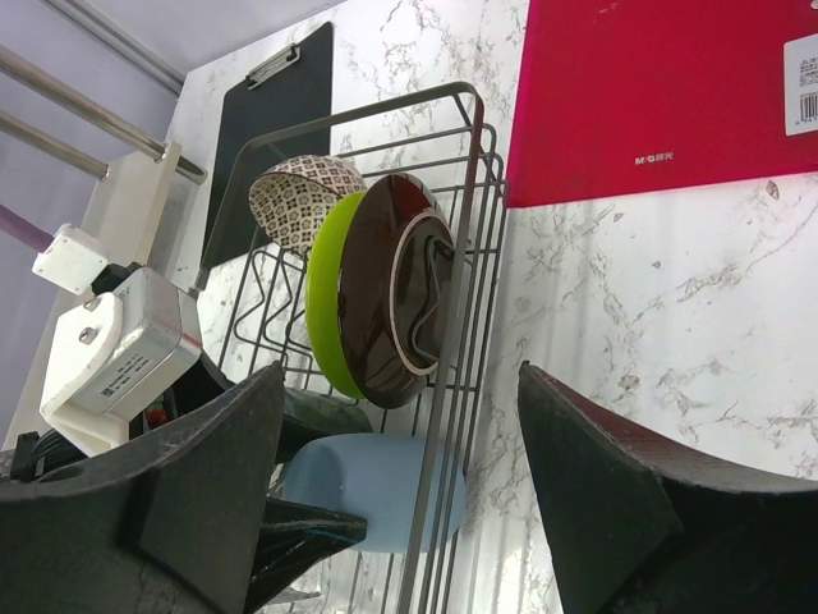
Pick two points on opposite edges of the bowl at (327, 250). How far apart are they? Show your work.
Real size ≈ 11.6 cm
Opposite edges: (334, 386), (335, 206)
Size in pixels = √((335 - 334)² + (386 - 206)²) = 180 px
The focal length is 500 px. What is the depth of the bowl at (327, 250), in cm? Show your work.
Distance = focal length · real size / size in pixels = 500 · 11.6 / 180 = 32.2 cm
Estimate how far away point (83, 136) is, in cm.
74.7
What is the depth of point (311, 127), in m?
0.42
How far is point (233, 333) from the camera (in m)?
0.57
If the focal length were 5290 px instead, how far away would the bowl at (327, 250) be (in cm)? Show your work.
Distance = focal length · real size / size in pixels = 5290 · 11.6 / 180 = 340.9 cm
